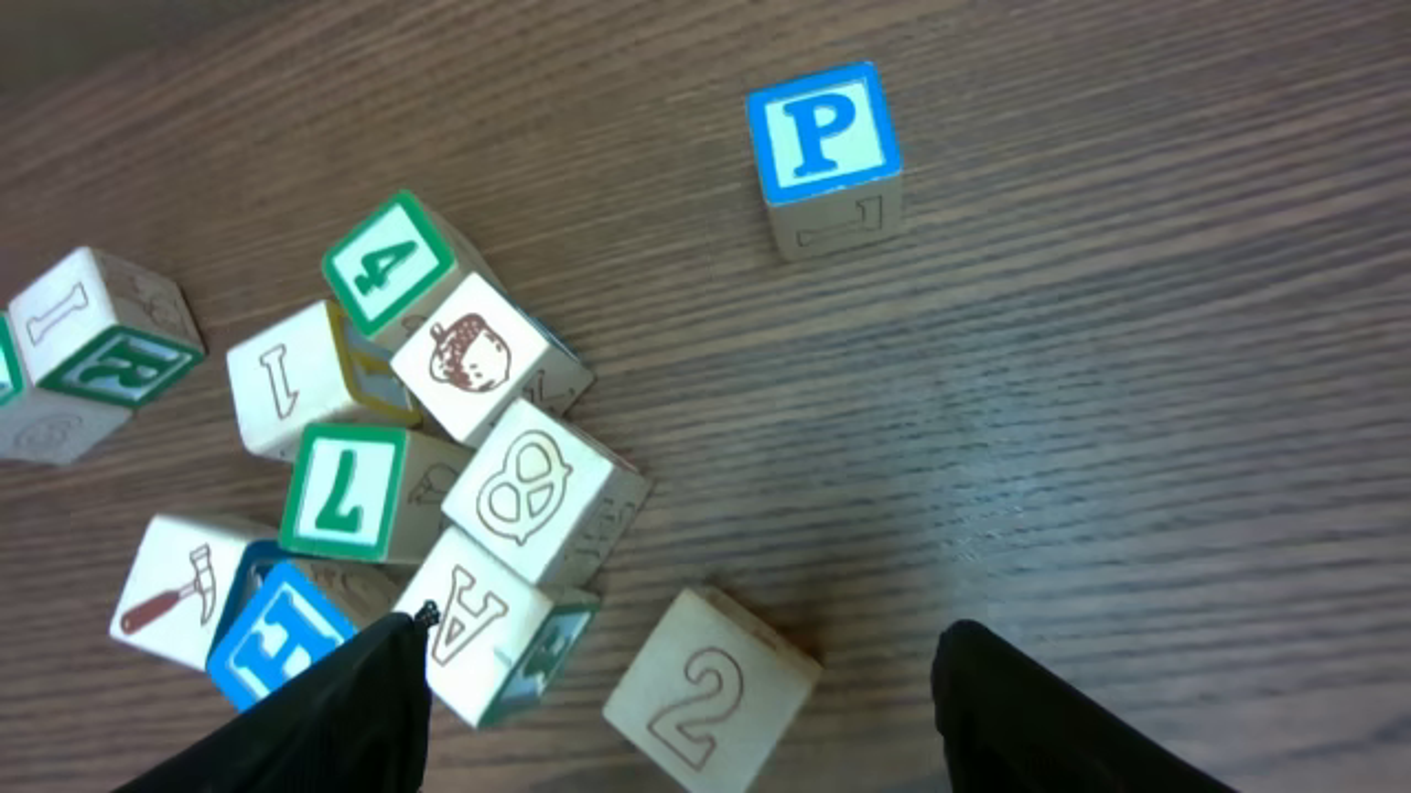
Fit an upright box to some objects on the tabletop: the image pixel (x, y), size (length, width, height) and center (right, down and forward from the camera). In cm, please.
wooden alphabet block: [541, 494], [3.2, 3.1, 3.0], [-3.3, 2.4, 16.6] cm
wooden alphabet block: [825, 144], [3.2, 3.0, 3.0], [2.9, -5.3, 17.1] cm

